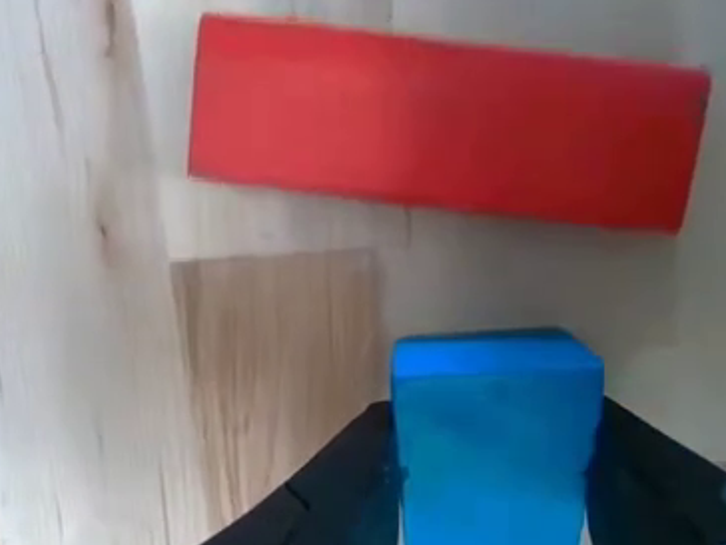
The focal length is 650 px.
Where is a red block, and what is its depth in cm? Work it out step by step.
Pixel: (358, 114)
Opposite edges: (194, 95), (695, 154)
Size in pixels = sqrt((695 - 194)**2 + (154 - 95)**2) = 504 px
Actual size ~ 7.3 cm
Distance from the camera = focal length * actual size / size in pixels = 650 * 7.3 / 504 = 9.4 cm
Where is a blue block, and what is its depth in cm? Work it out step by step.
Pixel: (495, 392)
Opposite edges: (404, 490), (583, 480)
Size in pixels = sqrt((583 - 404)**2 + (490 - 480)**2) = 179 px
Actual size ~ 2.7 cm
Distance from the camera = focal length * actual size / size in pixels = 650 * 2.7 / 179 = 9.8 cm
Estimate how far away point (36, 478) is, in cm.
12.7
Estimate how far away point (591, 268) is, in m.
0.116
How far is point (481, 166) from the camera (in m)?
0.095
